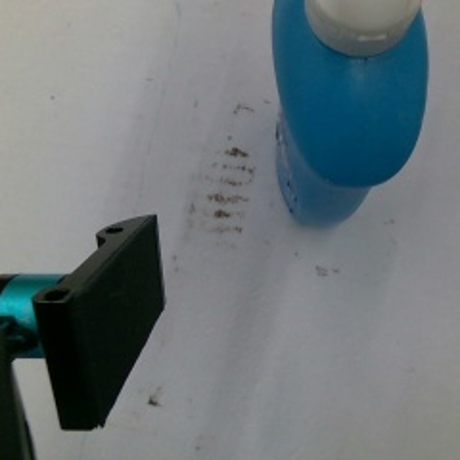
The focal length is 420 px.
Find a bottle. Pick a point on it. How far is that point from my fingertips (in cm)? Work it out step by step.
Where the fingertips would meet: at (319, 257), depth ~ 11.4 cm
Bottle: at (351, 94), depth ~ 13.0 cm
Ahead = object depth - fingertip depth = 13.0 - 11.4 = 1.6 cm
Right of the fingertips ~ 1.2 cm
Down from the fingertips ~ -5.0 cm
Total distance = sqrt(ahead**2 + right**2 + down**2) = sqrt(1.6**2 + 1.2**2 + (-5.0)**2) = 5.4 cm
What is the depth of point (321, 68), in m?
0.13
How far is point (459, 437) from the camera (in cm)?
28.1
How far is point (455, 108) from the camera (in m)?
0.30
